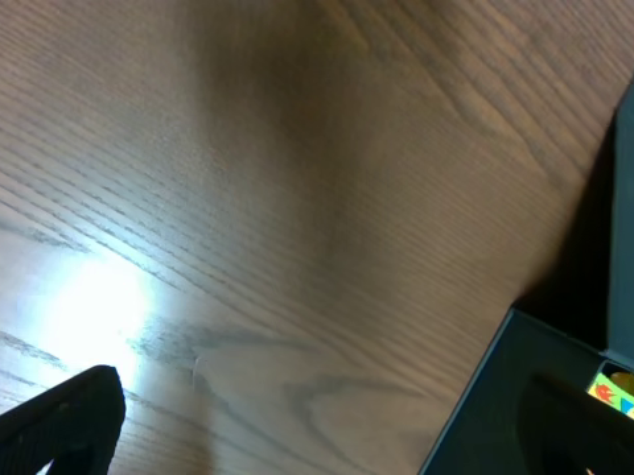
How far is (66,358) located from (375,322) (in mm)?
194

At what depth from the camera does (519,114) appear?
29.0 cm

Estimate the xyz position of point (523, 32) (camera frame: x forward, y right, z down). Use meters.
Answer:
(0.278, 0.135, -0.134)

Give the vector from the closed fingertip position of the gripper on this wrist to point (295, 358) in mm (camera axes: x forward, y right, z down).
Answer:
(191, -13, 47)

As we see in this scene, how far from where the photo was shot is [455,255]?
0.301 metres

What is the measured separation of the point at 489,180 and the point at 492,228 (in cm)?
3.5

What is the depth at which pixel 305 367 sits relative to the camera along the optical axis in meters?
0.290

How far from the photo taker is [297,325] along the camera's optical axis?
11.10 inches

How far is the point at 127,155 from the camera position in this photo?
0.234 metres

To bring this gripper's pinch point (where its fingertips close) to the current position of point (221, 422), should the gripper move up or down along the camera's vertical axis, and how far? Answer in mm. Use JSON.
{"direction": "down", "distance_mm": 89}

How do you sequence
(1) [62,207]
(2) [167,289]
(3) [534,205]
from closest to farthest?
(1) [62,207] < (2) [167,289] < (3) [534,205]

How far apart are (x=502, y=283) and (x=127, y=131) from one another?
0.888ft

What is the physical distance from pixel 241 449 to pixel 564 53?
13.72 inches

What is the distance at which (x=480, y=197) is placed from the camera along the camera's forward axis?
0.296m

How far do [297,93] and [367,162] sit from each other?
6.0 centimetres

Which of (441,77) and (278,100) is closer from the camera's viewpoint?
(278,100)

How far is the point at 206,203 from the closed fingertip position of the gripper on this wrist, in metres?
0.176

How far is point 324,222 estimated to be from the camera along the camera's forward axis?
271 mm

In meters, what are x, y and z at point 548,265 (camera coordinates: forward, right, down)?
(0.324, 0.176, 0.022)

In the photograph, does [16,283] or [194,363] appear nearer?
[16,283]

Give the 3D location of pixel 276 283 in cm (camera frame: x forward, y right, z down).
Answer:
(27.2, -2.6, 2.9)

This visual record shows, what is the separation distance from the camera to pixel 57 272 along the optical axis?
0.780ft

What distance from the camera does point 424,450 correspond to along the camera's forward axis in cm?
33.3

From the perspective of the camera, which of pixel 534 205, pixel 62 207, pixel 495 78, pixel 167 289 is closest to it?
pixel 62 207

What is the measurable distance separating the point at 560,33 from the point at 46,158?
326mm

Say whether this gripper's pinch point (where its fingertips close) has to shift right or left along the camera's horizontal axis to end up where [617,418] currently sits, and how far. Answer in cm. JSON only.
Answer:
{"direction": "right", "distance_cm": 5.0}

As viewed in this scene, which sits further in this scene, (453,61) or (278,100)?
(453,61)
